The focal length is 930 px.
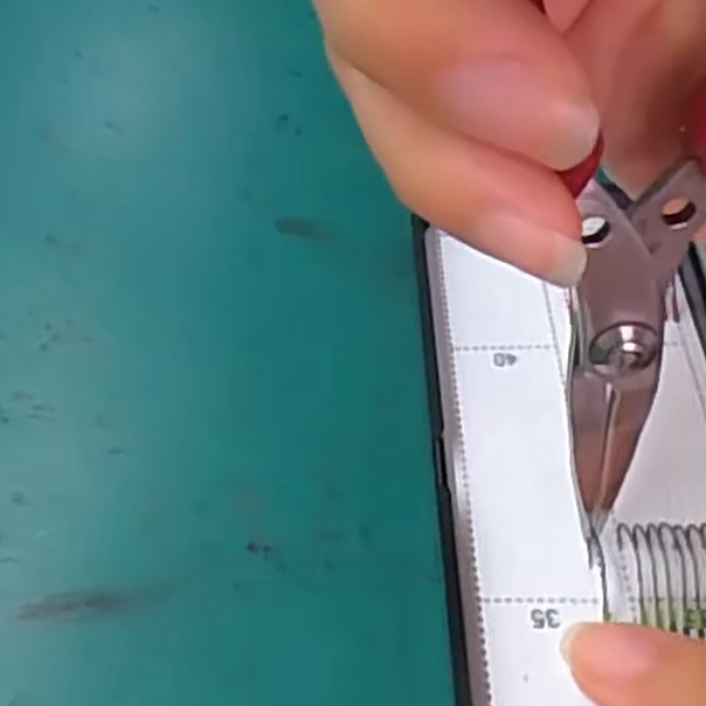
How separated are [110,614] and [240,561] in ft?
0.08

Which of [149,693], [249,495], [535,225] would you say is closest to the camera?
[535,225]

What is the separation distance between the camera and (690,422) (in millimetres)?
170

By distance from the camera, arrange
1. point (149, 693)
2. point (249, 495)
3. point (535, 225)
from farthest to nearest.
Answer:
point (249, 495) → point (149, 693) → point (535, 225)

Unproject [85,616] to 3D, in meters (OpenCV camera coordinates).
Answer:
(-0.045, 0.045, 0.158)

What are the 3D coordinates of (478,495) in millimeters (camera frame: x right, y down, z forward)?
(21, 24, 164)

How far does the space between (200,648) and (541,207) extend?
0.317 ft

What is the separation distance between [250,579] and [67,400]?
0.05 meters

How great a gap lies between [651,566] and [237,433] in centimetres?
7.7

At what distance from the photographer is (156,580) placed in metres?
0.16

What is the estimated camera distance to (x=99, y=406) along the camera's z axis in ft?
0.60

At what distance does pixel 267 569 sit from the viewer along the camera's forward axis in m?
0.16

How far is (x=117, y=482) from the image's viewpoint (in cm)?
17.3

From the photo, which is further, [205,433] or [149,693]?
[205,433]

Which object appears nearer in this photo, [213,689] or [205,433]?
[213,689]

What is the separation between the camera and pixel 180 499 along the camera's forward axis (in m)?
0.17

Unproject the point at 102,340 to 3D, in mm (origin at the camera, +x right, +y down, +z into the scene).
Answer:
(-53, -3, 193)

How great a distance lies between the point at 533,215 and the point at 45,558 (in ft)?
0.36

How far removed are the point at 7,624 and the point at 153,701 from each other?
0.095 feet

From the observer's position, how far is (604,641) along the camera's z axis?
14.6cm

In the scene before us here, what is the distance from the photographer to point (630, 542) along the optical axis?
0.528ft

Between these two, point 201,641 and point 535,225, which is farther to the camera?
point 201,641

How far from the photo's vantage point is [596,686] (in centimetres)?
14.3
